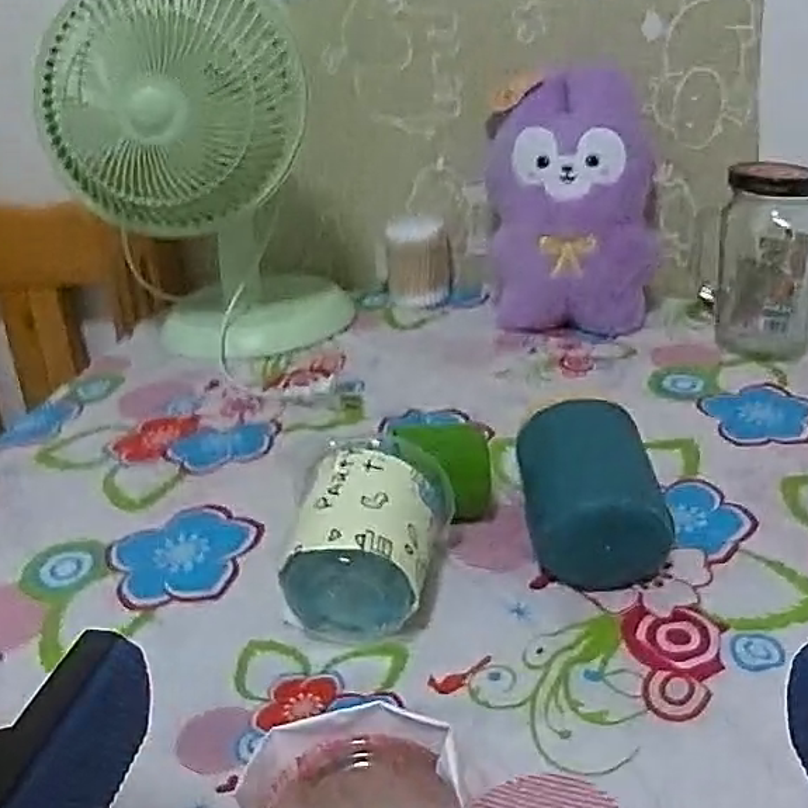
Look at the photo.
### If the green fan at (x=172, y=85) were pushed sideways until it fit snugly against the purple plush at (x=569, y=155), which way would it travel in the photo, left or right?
right

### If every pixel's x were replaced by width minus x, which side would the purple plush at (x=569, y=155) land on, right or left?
left

